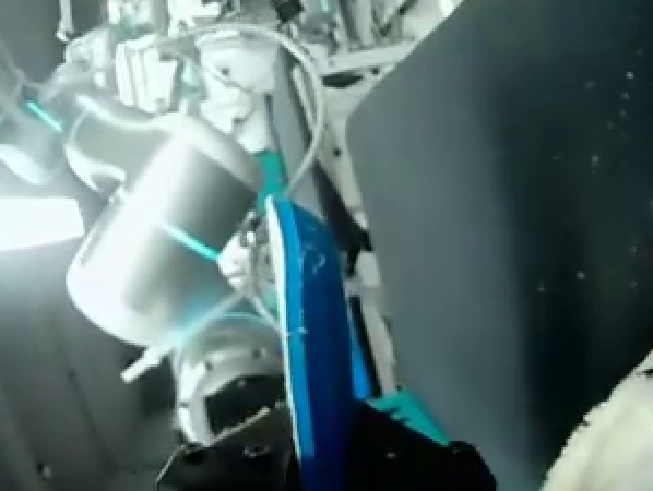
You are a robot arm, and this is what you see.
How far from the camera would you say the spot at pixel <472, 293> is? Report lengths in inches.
The spot at pixel <472, 293> sits about 13.3 in away.
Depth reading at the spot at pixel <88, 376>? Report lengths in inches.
174.6 in or so.
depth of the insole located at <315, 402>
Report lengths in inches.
I'd estimate 3.7 in.
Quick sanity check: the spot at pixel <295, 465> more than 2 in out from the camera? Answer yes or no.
Yes.
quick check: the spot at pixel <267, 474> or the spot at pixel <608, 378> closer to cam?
The spot at pixel <267, 474> is the nearer one.
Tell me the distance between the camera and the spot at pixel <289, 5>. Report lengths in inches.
Its depth is about 118.7 in.
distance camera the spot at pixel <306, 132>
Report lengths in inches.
The camera is 47.9 in from the spot at pixel <306, 132>.
